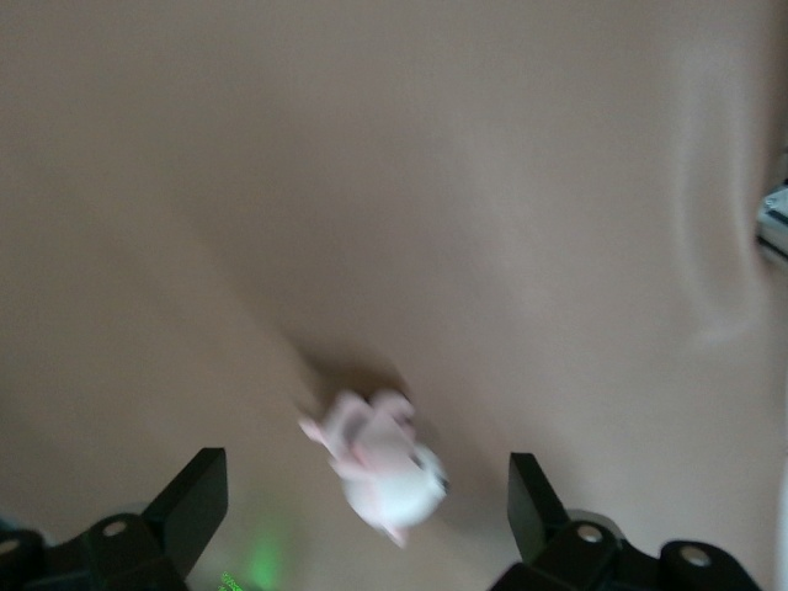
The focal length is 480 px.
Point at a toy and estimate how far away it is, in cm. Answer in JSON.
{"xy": [395, 485], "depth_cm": 55.1}
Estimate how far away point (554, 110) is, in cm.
43.5
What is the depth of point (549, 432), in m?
0.70
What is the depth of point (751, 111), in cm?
44.1
